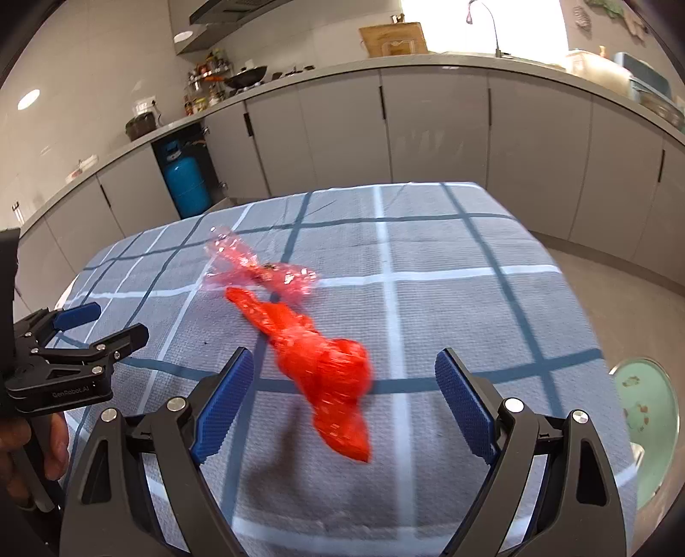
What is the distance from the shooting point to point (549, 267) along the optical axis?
20.8cm

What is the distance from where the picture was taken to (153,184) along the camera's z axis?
1.224m

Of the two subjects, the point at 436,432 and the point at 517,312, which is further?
the point at 517,312

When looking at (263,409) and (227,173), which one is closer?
(263,409)

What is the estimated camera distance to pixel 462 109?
0.764m

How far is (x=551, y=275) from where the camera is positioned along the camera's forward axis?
0.654 feet

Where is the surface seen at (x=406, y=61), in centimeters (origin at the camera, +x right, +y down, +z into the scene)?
(23.8, -83.5, 71.8)

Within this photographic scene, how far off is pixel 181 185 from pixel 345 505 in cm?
194.7

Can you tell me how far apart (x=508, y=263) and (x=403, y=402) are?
0.171 meters

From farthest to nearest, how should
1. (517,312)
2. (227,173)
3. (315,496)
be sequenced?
(227,173)
(517,312)
(315,496)

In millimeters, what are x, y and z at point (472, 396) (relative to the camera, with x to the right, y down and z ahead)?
(44, 39, 77)

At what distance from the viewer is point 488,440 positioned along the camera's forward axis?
0.061 meters

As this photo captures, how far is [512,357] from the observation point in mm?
154

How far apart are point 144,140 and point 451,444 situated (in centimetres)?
179.9

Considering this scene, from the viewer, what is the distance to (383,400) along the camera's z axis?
0.507ft

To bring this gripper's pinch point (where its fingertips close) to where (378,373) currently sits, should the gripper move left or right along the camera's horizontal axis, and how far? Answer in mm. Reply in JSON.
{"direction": "right", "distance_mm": 22}

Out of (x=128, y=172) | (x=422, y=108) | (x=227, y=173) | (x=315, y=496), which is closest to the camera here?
(x=315, y=496)

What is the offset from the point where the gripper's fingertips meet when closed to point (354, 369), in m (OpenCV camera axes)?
(0.005, 0.008, 0.001)

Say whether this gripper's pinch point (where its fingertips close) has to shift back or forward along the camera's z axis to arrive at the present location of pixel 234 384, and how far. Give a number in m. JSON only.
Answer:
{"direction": "back", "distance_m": 0.037}

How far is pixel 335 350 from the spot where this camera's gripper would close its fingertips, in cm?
0.7

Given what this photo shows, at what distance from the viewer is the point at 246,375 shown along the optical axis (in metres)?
0.105

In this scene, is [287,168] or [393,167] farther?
[287,168]

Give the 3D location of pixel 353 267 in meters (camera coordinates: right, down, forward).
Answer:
(0.010, -0.014, 0.256)

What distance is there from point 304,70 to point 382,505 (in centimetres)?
175.8

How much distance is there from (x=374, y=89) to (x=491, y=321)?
1.067 meters

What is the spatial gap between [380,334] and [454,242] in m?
0.137

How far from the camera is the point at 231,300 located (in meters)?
0.191
